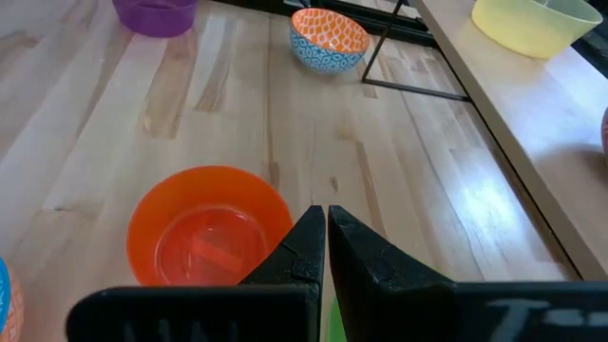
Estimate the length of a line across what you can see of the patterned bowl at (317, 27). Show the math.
Actual size ≈ 11.3 cm
Opposite edges: (291, 24), (360, 58)
Size in the image = √((360 - 291)² + (58 - 24)²) = 77 px
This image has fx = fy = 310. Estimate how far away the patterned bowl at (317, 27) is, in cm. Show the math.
Depth = focal length × actual size / size in the image = 310 × 11.3 / 77 = 45.5 cm
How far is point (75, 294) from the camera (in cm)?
21.7
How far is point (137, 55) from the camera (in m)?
0.40
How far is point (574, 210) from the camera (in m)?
0.17
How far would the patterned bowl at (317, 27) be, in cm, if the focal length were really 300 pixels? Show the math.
Depth = focal length × actual size / size in the image = 300 × 11.3 / 77 = 44.0 cm
